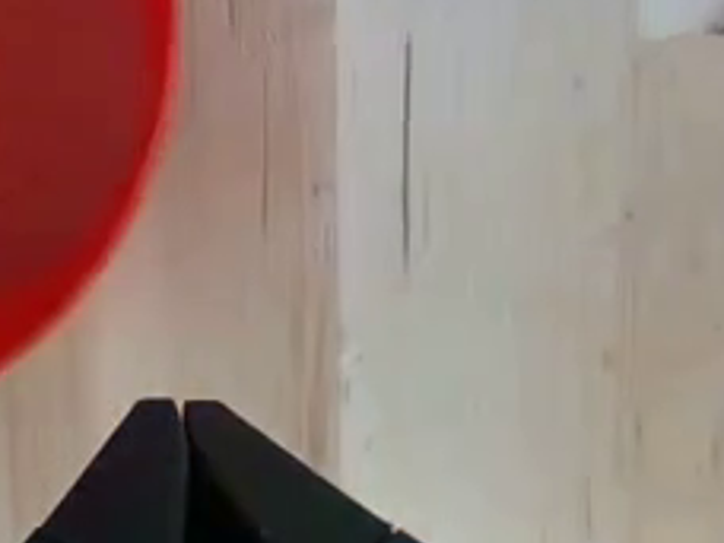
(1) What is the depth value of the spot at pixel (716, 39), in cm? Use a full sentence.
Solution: Seen from the camera, the spot at pixel (716, 39) lies at a depth of 17.2 cm.
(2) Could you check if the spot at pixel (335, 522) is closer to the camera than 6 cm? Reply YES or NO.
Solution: NO
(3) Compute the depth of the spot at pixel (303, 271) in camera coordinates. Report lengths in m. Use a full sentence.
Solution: In camera coordinates, the spot at pixel (303, 271) has a depth of 0.179 m.
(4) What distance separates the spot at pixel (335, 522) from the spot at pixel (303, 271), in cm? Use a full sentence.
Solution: In the real scene, the spot at pixel (335, 522) and the spot at pixel (303, 271) are separated by 10.2 cm, point to point.
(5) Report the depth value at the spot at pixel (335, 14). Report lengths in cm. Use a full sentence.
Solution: From the lens, the spot at pixel (335, 14) is about 17.6 cm away.
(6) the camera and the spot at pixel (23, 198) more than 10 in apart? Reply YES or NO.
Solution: NO
